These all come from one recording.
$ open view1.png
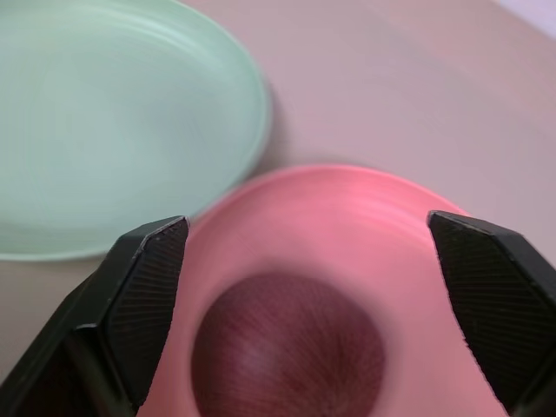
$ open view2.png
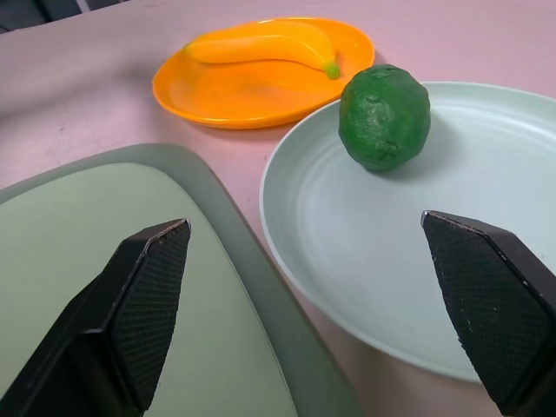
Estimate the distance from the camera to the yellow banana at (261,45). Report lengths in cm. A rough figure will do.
35
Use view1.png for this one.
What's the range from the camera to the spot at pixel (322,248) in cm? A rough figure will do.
18
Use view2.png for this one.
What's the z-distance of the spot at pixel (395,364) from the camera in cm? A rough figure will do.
14
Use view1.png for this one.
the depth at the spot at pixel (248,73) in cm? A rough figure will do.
24
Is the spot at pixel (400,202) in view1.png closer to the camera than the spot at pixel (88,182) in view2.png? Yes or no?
yes
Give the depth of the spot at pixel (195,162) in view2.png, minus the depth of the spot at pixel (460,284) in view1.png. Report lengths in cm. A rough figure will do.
16
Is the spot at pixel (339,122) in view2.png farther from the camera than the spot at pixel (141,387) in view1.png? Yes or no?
yes
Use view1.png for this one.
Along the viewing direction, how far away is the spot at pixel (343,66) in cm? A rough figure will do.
28
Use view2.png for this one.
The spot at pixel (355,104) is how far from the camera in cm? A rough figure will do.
20
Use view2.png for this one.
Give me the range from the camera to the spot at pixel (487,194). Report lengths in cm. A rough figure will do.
19
